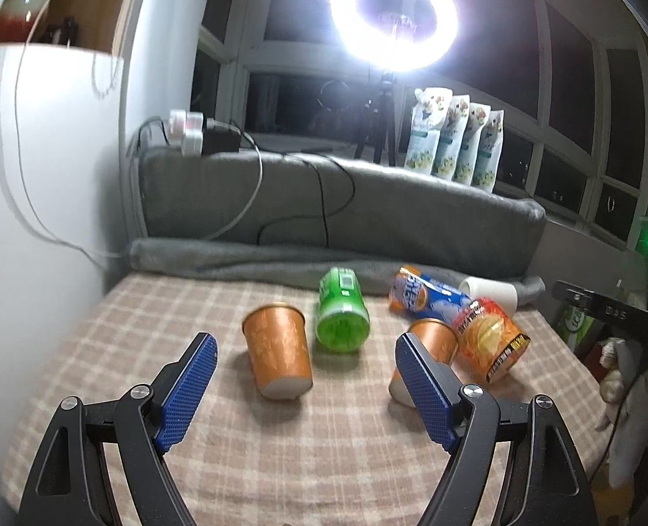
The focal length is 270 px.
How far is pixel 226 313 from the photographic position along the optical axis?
1.174ft

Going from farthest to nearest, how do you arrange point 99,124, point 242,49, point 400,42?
point 242,49
point 400,42
point 99,124

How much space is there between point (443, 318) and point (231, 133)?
44.1 cm

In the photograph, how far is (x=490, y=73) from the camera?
3.071 ft

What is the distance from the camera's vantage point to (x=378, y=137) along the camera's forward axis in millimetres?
476

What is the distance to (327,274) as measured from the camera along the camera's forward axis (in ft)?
1.305

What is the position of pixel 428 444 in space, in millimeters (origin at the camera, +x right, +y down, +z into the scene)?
(108, 181, 216)

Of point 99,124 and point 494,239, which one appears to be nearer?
point 99,124

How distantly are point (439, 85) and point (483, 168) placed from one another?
696 mm

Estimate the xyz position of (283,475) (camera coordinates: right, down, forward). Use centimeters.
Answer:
(-3.1, 17.8, 17.7)

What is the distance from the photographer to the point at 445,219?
0.458 metres

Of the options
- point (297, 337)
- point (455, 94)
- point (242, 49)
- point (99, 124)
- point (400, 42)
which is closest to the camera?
point (297, 337)

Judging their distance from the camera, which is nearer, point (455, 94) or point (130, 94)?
point (130, 94)

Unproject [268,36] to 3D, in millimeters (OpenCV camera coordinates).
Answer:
(-215, -968, 850)

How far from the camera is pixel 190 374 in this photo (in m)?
0.082

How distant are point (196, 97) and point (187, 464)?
108.2 centimetres

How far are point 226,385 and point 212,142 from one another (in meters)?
0.362

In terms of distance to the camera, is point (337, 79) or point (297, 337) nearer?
point (297, 337)

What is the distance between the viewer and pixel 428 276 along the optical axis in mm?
407

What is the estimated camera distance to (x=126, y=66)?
29.5 centimetres

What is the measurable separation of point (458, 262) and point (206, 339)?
50.8 centimetres

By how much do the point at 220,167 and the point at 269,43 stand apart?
2.960ft

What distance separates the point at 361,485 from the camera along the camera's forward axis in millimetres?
175
